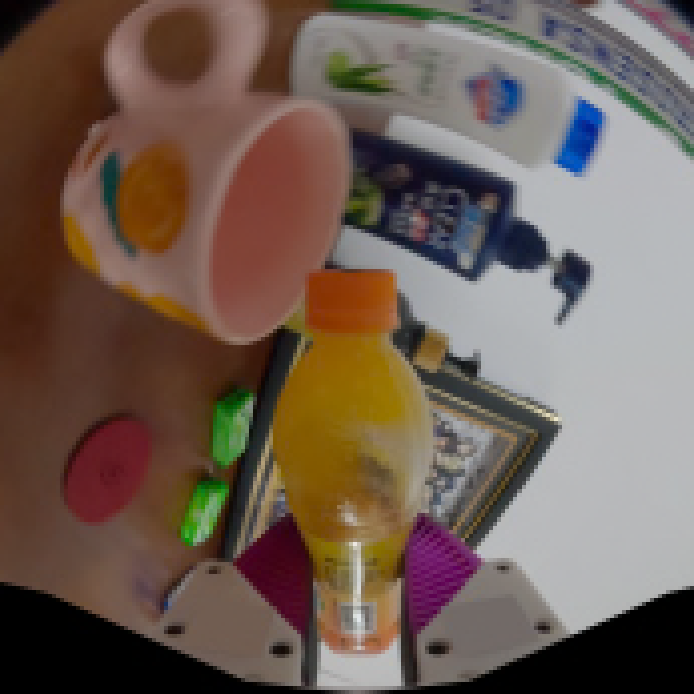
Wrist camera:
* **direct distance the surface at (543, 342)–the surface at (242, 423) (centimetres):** 37.6
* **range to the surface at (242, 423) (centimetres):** 34.6
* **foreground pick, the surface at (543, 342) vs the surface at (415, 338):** surface at (415, 338)
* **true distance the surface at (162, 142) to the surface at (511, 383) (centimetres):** 45.0
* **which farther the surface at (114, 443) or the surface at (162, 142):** surface at (114, 443)
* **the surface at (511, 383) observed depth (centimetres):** 42.3
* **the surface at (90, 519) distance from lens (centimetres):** 17.7
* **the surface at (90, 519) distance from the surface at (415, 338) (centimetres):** 30.3
